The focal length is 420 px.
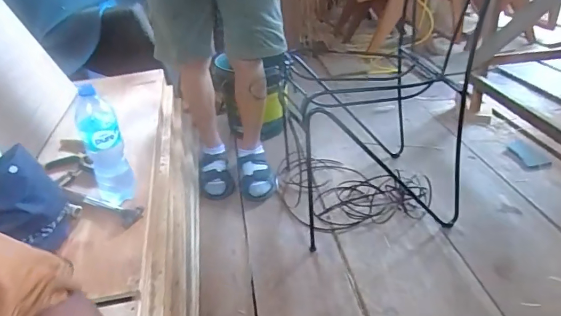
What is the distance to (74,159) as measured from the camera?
108.6 cm

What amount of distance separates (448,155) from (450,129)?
0.362 metres

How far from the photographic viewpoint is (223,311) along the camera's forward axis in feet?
3.475

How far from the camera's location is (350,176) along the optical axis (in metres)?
1.526

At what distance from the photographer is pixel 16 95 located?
113.3cm

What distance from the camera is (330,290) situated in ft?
3.533

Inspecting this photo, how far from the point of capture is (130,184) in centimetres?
93.2

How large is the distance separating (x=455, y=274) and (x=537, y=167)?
67.6 cm

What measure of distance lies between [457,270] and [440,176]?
0.439 meters

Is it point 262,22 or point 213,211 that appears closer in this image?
point 262,22

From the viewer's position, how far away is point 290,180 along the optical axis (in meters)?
1.535

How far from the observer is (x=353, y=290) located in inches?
42.11

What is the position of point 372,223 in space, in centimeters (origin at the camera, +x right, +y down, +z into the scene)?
(28.8, 20.6, 130.0)

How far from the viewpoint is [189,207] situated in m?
1.231

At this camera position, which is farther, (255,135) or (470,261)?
(255,135)

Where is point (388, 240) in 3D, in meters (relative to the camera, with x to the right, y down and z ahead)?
(0.319, 0.243, 1.226)

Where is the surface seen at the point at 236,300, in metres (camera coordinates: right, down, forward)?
(-0.115, 0.372, 1.082)

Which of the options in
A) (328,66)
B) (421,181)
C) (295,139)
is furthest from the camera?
(328,66)

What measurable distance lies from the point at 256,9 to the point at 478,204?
0.921 metres

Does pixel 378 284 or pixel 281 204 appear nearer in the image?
pixel 378 284

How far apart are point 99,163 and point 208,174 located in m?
0.613

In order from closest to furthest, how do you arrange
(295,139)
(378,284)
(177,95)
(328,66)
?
1. (378,284)
2. (295,139)
3. (177,95)
4. (328,66)

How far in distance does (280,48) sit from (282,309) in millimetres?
740
